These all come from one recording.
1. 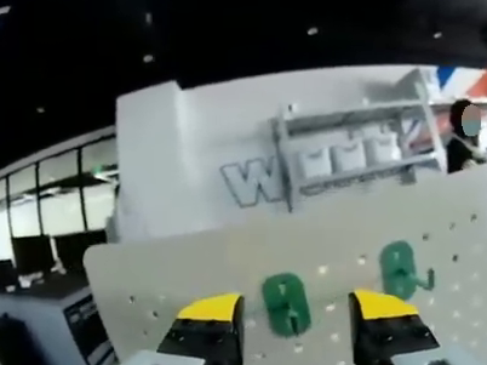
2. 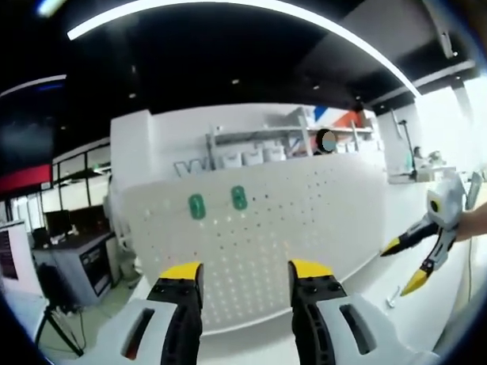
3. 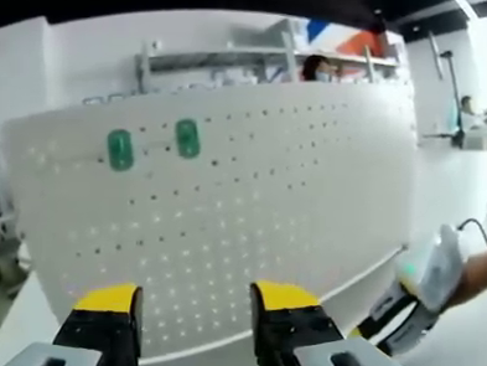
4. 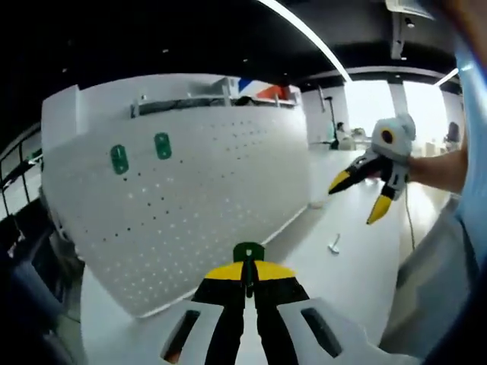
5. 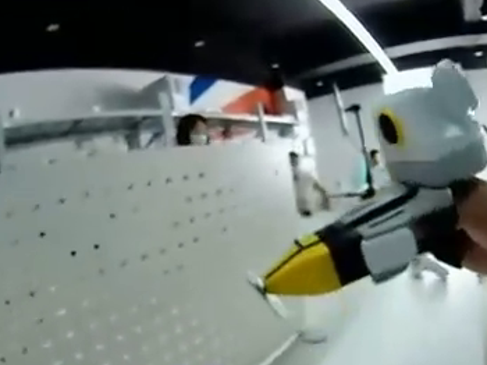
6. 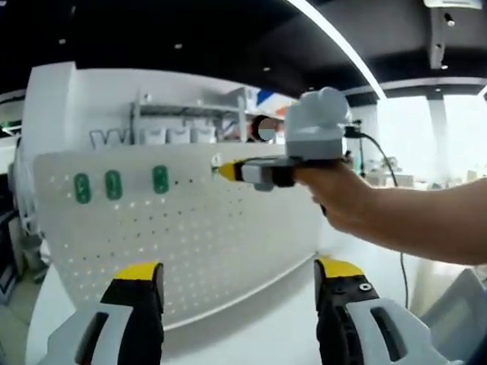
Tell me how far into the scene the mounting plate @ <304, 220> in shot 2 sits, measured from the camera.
Depth: 34.0 centimetres.
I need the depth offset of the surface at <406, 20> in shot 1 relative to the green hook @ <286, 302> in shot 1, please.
My estimate is 170.8 centimetres.
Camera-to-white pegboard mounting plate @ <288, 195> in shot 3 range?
Looks like 36.4 centimetres.
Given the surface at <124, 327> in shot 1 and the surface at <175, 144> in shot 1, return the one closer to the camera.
the surface at <124, 327> in shot 1
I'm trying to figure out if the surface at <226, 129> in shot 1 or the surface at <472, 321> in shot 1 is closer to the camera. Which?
The surface at <472, 321> in shot 1 is the nearer one.
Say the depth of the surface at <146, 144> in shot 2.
The depth is 226.6 centimetres.
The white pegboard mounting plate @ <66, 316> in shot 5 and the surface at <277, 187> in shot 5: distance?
Close to 37.7 centimetres.
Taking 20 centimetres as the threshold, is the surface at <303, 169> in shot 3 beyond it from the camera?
yes
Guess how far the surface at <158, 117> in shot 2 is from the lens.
The depth is 254.6 centimetres.
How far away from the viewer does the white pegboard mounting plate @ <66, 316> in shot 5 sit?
I'd say 22.2 centimetres.
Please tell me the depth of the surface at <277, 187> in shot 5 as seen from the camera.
Roughly 50.2 centimetres from the viewpoint.
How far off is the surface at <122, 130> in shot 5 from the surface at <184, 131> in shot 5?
Looks like 135.0 centimetres.
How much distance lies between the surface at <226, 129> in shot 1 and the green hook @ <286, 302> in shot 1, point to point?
~266.6 centimetres
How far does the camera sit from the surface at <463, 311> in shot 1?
Looks like 13.1 centimetres.
